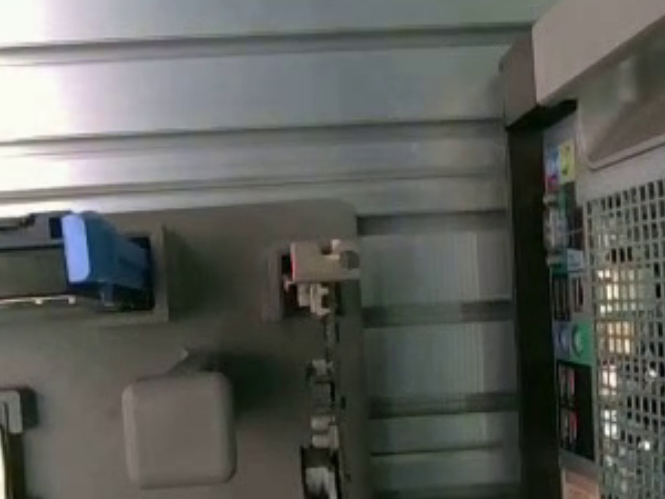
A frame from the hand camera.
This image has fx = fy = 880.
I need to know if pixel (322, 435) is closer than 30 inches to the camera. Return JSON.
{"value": true}
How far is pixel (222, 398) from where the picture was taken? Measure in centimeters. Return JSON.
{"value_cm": 22.9}
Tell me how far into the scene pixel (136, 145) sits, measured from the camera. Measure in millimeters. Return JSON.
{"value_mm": 378}
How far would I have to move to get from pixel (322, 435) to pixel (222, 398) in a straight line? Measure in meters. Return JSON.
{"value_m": 0.082}
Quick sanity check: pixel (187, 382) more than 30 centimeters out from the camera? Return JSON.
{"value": false}
